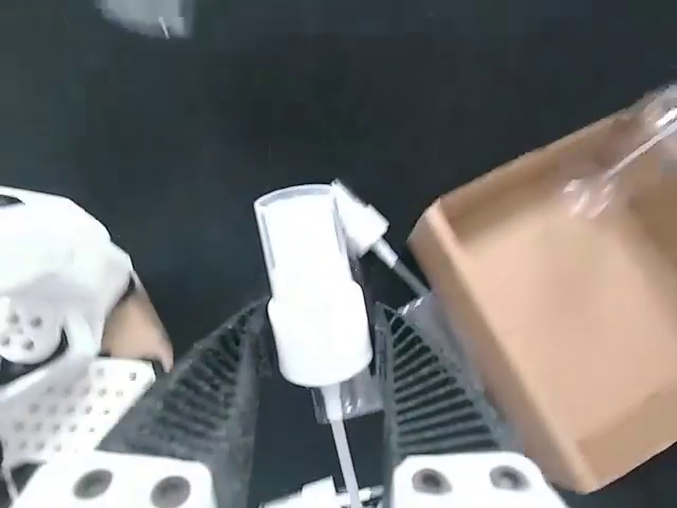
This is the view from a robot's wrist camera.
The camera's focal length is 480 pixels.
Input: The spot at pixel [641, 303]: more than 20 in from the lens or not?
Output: no
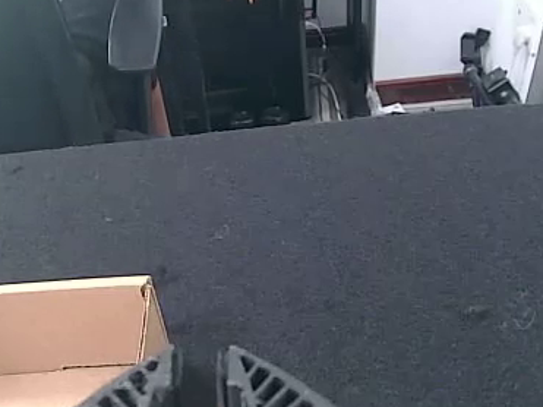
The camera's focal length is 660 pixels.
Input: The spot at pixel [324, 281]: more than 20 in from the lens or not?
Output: no
